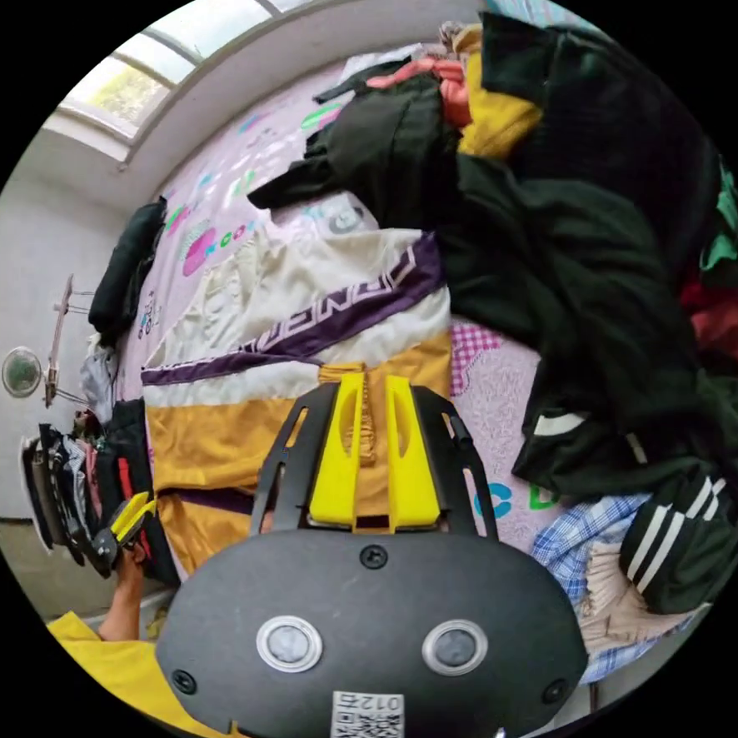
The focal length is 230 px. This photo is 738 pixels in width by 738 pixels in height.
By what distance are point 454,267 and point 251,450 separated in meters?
0.32

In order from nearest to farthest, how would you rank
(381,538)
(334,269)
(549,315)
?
1. (381,538)
2. (549,315)
3. (334,269)

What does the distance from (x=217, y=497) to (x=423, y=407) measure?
0.38 m

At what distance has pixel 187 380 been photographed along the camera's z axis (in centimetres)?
32.8

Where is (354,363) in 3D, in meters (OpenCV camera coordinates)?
(-0.015, -0.006, 0.234)

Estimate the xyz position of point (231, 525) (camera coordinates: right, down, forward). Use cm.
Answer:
(-21.0, 23.7, 27.2)

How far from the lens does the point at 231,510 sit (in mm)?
283

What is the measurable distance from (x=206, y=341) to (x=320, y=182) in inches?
12.58

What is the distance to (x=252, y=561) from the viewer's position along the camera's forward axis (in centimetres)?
3.8

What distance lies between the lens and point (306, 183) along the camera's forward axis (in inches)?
11.84

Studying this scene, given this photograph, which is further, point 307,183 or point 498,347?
point 307,183

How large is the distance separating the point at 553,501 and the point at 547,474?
0.05 m

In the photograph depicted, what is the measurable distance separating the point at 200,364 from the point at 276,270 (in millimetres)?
200

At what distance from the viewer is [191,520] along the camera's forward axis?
295mm

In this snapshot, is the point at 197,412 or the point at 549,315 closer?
the point at 549,315

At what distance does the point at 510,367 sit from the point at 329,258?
23.3cm

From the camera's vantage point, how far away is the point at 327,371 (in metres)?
0.24

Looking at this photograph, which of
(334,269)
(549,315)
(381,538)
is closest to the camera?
(381,538)

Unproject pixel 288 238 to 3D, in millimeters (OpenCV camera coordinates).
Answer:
(-123, -200, 314)

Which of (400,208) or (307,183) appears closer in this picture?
(400,208)

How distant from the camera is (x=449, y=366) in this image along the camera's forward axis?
204 mm

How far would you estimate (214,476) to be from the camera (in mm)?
272

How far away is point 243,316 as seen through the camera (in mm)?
304
